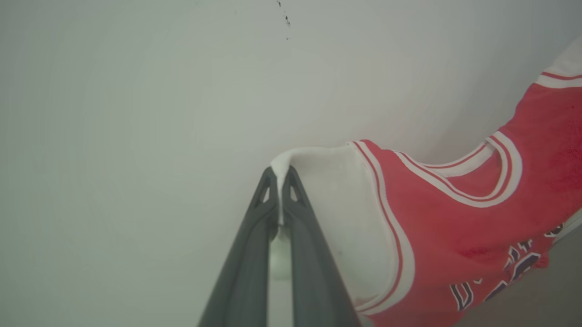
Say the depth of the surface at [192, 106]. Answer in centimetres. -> 27.8 centimetres
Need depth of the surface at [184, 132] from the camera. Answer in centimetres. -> 28.6 centimetres
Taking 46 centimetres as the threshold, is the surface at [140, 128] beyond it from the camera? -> No
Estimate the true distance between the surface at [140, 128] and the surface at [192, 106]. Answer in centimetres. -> 6.6 centimetres
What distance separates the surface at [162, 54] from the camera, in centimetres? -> 24.8 centimetres
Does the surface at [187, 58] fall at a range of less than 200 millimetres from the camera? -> No
